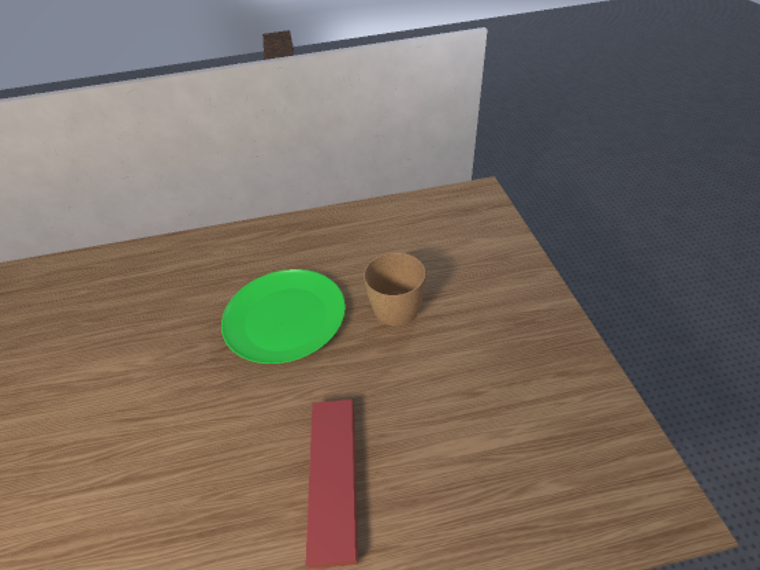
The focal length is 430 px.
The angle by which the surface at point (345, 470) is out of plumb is 90°.
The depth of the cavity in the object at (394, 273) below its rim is 9.6cm.
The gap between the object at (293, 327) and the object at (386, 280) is 5.3cm.
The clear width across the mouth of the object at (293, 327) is 24.6cm.
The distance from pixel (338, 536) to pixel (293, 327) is 41.7cm.
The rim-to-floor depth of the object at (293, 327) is 1.8cm.
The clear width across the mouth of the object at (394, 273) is 11.3cm.
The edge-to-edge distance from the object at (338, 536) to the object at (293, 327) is 10.3cm.
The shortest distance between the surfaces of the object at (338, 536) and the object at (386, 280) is 18.5cm.
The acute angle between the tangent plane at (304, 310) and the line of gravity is 90°.
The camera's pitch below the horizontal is 45°.
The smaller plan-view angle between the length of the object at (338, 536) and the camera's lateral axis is 86°.
